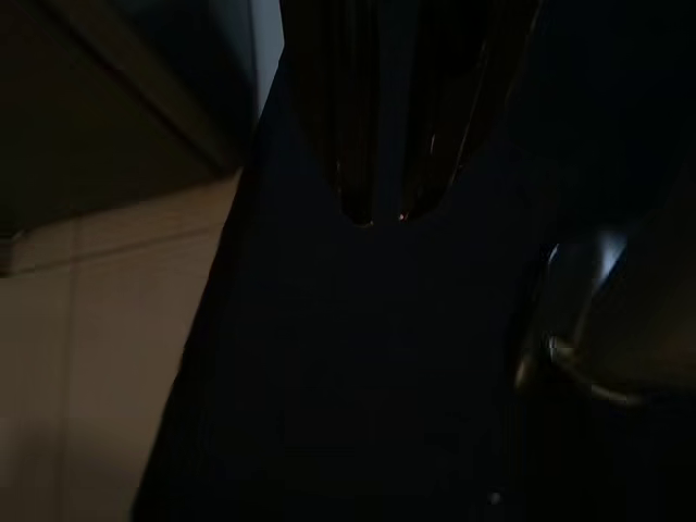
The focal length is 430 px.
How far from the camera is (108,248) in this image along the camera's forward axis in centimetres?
82.2

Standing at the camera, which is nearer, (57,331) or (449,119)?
(449,119)

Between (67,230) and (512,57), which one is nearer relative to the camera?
(512,57)

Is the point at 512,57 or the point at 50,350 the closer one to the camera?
the point at 512,57

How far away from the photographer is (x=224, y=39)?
0.810 metres

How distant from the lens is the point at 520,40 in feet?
0.208

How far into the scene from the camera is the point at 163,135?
0.740 m

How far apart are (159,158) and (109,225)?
0.184 meters

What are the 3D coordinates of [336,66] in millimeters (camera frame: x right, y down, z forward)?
(-2, -32, 66)

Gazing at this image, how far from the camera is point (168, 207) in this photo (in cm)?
82.2

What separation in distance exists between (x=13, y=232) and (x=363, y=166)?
1100 millimetres

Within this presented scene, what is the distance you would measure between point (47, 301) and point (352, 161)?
0.932m

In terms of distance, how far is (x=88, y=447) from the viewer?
723 millimetres

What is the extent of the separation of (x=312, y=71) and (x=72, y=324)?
2.883 ft

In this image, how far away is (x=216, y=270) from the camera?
69.2 cm

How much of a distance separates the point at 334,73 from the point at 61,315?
2.970ft

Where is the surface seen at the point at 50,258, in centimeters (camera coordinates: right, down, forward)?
(-59.8, -2.4, 84.9)

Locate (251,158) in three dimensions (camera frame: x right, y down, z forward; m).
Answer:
(-0.171, -0.196, 0.751)

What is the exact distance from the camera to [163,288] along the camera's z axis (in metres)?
0.757

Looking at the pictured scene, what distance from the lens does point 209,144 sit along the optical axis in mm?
780

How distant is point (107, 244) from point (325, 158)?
87.9 centimetres
